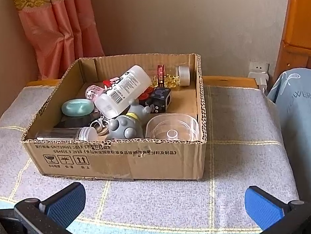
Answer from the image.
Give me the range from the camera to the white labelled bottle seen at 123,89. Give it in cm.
37.1
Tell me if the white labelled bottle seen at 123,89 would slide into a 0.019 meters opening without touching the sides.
No
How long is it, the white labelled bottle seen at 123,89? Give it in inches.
3.9
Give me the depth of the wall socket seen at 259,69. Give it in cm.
99.8
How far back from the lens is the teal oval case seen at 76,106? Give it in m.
0.407
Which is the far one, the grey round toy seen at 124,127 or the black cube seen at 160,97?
black cube
